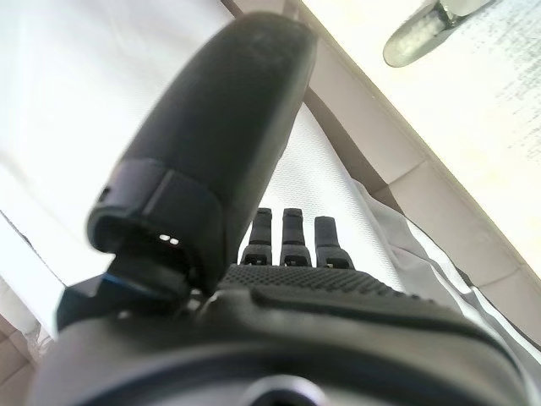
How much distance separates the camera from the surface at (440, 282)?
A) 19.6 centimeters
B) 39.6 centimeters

B) 39.6 centimeters

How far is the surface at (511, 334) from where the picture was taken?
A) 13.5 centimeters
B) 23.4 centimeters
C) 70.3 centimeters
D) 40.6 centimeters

D) 40.6 centimeters

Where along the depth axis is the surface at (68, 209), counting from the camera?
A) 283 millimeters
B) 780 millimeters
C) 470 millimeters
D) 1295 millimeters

C) 470 millimeters

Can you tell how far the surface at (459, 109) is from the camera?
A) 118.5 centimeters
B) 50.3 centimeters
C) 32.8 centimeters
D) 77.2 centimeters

B) 50.3 centimeters

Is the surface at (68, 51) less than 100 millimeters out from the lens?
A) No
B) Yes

A) No

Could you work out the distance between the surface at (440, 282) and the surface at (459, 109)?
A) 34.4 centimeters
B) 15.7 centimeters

A) 34.4 centimeters

